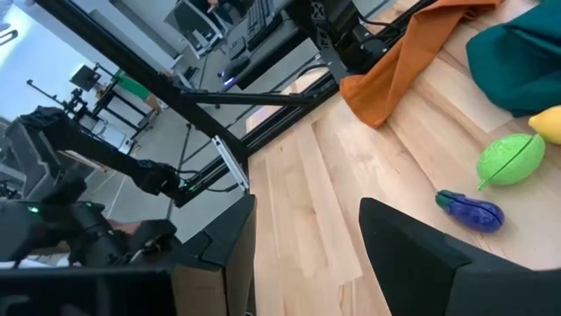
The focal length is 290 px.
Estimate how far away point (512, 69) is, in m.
0.384
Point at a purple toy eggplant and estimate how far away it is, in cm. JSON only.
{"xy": [476, 213], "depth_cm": 31.1}
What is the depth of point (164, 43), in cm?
517.5
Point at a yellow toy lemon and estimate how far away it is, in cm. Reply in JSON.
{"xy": [544, 122], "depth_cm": 31.3}
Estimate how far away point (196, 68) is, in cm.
382.5
